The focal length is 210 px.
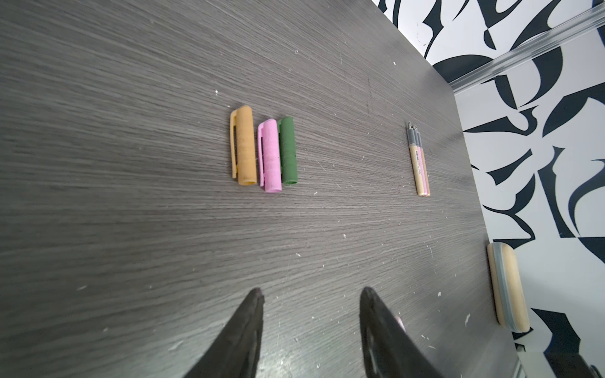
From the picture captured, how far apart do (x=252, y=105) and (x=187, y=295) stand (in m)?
0.141

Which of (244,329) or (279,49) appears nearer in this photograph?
(244,329)

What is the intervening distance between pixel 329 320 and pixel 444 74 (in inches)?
30.61

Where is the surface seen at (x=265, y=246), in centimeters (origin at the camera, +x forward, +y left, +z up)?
(16.5, 3.5, -4.8)

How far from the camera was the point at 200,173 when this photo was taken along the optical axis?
0.146 meters

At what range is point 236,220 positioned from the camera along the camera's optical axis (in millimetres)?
155

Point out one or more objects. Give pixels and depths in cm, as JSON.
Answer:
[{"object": "beige oblong case", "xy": [507, 288], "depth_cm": 47.7}]

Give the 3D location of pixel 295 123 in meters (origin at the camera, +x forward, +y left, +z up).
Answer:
(0.213, 0.015, 0.054)

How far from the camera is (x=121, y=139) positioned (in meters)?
0.122

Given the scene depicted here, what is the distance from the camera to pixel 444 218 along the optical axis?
0.408m

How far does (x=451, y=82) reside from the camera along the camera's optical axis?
72.0cm

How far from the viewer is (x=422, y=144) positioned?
0.418 meters

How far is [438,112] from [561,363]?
0.644 m

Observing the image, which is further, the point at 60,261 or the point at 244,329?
the point at 60,261

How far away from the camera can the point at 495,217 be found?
2.050ft

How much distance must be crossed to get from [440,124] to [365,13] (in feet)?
1.001

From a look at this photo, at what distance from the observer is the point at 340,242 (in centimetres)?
21.7

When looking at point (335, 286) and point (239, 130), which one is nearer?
point (239, 130)
